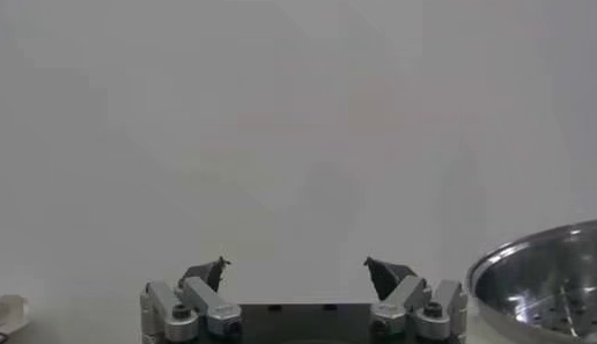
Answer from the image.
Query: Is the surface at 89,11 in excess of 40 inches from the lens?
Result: No.
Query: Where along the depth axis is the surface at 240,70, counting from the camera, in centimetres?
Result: About 60.1 centimetres.
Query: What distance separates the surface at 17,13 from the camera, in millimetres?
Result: About 587 millimetres.
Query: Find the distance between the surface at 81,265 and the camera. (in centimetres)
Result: About 61.7 centimetres.
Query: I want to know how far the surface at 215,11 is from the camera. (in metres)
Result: About 0.594 metres.
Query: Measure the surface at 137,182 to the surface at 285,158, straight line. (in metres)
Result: About 0.246 metres.
